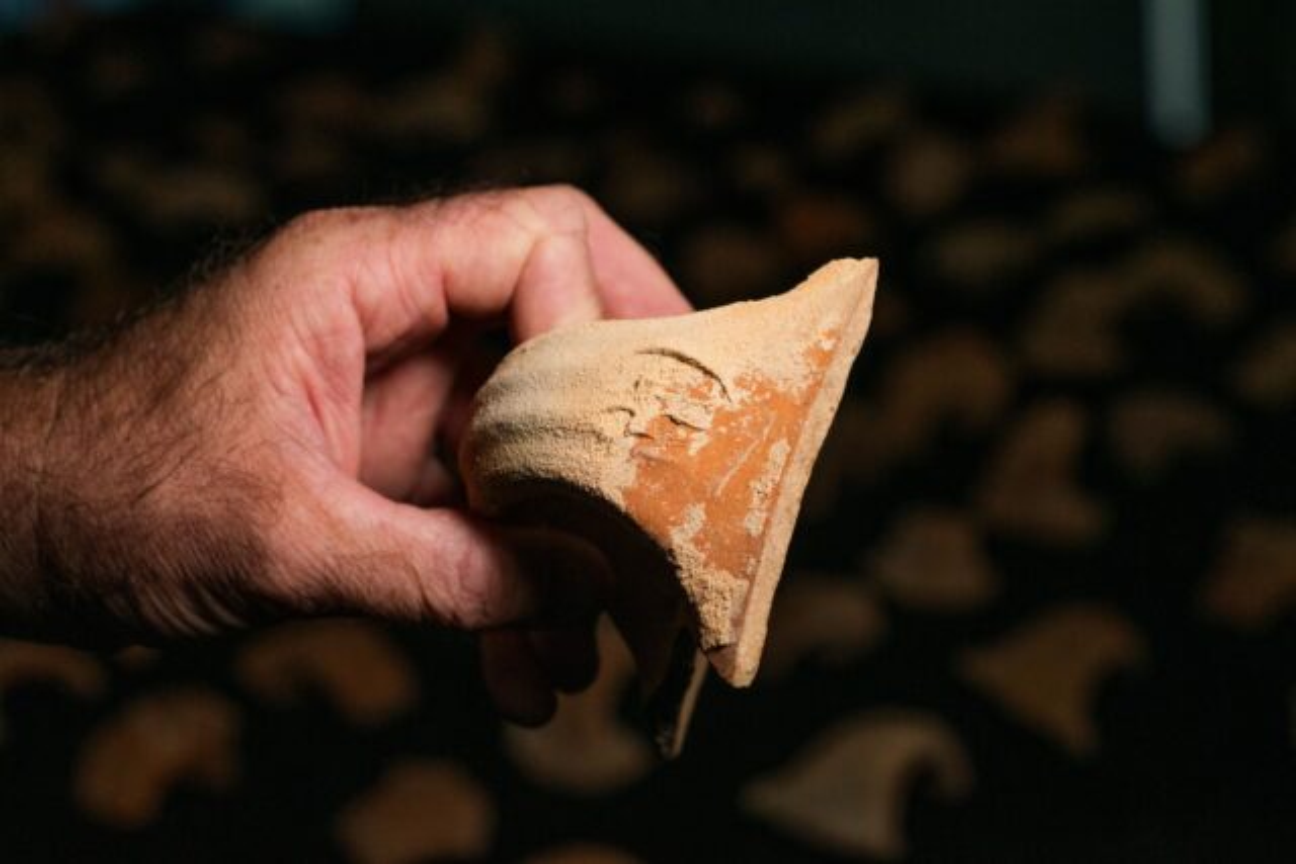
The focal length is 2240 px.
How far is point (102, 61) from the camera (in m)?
1.12
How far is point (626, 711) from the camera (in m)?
0.88
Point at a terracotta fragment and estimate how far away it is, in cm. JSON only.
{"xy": [675, 458], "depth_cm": 52.8}
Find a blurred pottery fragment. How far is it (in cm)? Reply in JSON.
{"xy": [1058, 670], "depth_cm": 86.5}
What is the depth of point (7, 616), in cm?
63.1
